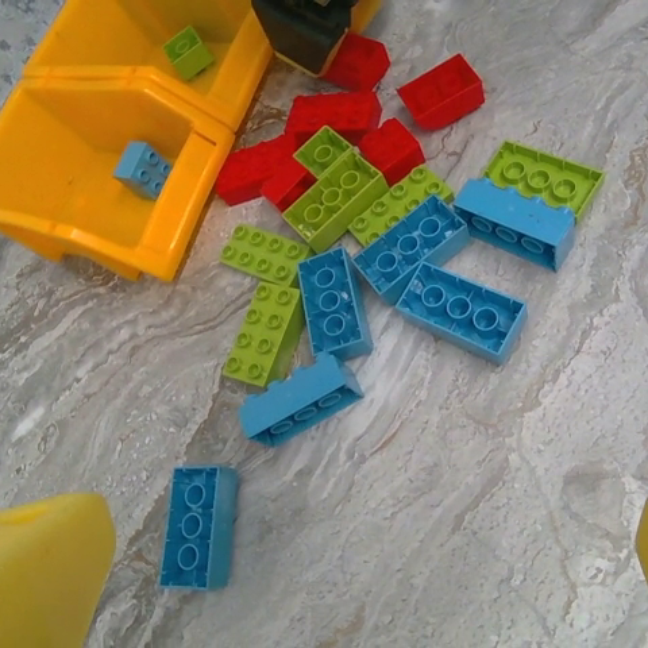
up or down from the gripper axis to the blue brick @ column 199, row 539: down
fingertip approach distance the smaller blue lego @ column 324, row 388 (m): 0.172
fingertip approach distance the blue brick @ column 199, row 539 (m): 0.142
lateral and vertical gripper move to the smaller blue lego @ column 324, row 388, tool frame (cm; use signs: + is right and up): (-2.5, -8.1)
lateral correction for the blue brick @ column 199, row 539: left
